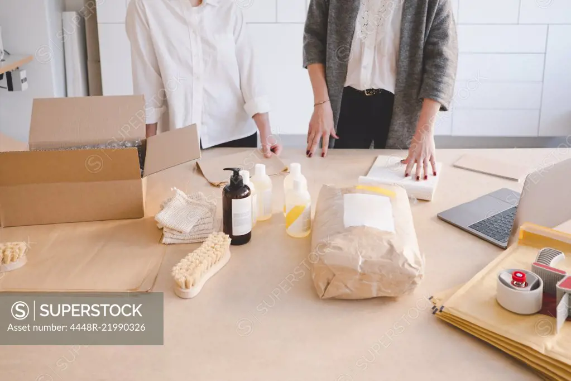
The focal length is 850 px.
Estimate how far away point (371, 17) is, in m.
2.500
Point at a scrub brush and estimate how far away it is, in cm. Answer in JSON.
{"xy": [201, 265], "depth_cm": 177.2}
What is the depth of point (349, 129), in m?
2.713
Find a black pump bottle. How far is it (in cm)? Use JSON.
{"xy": [237, 209], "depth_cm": 188.2}
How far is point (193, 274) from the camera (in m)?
1.748
